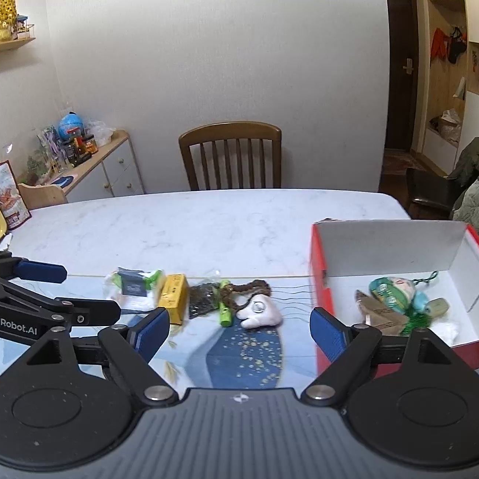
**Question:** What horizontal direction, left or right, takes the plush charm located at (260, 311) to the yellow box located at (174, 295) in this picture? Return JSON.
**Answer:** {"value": "left"}

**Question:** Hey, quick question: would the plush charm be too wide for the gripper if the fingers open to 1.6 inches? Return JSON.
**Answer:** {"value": true}

